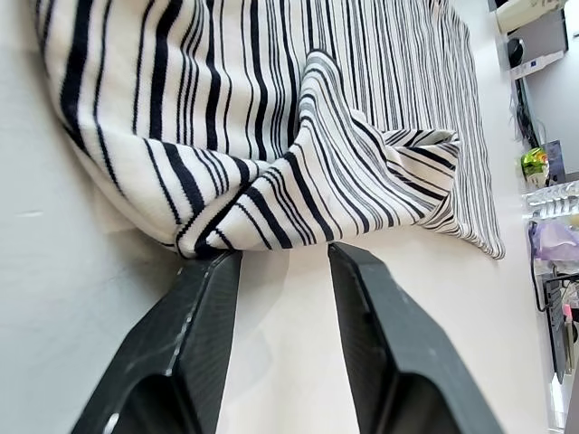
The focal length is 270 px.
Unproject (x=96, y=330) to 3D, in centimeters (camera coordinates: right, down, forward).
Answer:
(-5.0, 2.6, 7.2)

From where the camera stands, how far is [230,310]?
8.0 centimetres

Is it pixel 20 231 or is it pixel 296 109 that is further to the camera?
pixel 296 109

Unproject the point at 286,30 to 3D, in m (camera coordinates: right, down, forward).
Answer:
(-0.001, -0.093, 0.126)

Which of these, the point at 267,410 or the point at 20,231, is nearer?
the point at 20,231

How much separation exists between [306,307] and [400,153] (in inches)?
3.98

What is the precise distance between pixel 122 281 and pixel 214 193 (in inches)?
1.38

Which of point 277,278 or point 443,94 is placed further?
point 443,94

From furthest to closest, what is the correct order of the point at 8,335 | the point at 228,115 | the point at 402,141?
the point at 402,141
the point at 228,115
the point at 8,335

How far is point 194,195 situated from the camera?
77 mm

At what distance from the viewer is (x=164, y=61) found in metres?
0.08

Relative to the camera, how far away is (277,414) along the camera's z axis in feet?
0.34

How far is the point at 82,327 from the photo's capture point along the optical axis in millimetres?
71

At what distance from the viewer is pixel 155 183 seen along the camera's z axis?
0.07 metres

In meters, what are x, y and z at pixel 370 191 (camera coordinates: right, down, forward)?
(0.040, -0.021, 0.134)

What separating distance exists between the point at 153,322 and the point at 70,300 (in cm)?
2.8

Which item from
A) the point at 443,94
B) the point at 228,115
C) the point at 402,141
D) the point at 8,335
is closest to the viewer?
the point at 8,335

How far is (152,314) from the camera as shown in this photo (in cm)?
6.2

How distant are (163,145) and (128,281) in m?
0.04

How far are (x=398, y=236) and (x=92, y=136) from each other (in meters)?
0.16

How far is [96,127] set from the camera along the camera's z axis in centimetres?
6.9

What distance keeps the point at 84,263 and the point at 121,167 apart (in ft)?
0.09

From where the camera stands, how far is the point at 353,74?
0.16 metres
